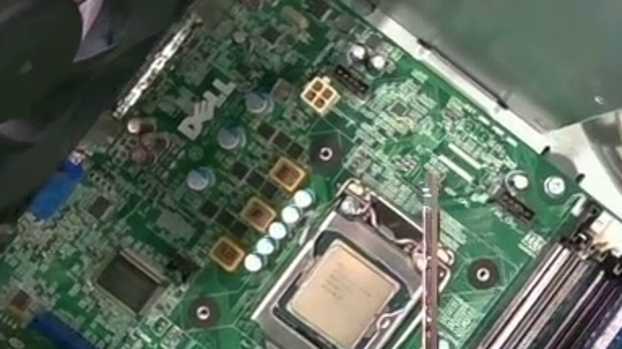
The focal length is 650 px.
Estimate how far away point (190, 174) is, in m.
0.235
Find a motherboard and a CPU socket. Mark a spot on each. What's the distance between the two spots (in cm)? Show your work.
Motherboard: pixel (190, 323), depth ≈ 24.1 cm
CPU socket: pixel (346, 294), depth ≈ 23.7 cm
Difference across the image ≈ 6.0 cm
Depth difference = 24.1 - 23.7 = 0.4 cm
Straight-line distance = sqrt(difference across the image^2 + depth difference^2) = sqrt(6.0^2 + 0.4^2) = 6.0 cm
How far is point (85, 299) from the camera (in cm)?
24.0
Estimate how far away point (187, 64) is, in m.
0.244
